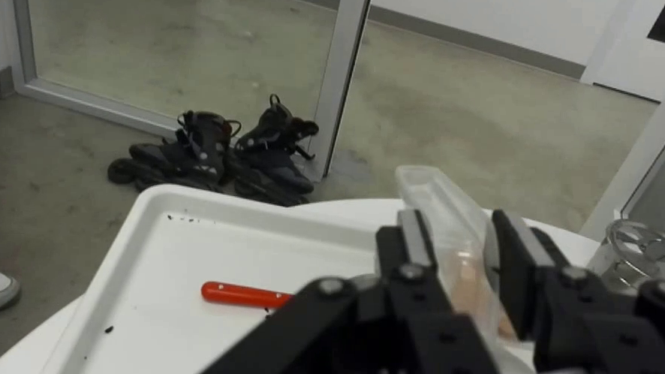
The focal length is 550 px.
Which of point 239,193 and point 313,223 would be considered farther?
point 239,193

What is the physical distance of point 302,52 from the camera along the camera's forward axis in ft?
7.57

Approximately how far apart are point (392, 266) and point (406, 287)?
0.02 m

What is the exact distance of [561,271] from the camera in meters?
0.13

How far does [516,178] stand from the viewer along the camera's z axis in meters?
2.09

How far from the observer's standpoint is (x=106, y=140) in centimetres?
174.2

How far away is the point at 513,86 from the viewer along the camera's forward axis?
278.3 centimetres

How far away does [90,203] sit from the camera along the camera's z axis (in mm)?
1508

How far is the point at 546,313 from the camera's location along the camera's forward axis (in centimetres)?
12.1

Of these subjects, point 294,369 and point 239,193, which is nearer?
point 294,369

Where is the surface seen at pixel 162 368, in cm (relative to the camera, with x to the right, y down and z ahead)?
(-12.7, 13.6, 41.8)

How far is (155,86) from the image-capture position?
192.7 centimetres

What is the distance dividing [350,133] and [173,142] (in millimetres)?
726

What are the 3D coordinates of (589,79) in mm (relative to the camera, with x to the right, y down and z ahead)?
(1423, -593, 2998)

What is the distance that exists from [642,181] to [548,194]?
0.58 metres

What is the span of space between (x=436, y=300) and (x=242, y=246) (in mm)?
428

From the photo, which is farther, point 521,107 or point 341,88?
point 521,107

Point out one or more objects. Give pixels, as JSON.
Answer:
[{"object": "pale handle", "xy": [439, 190]}]
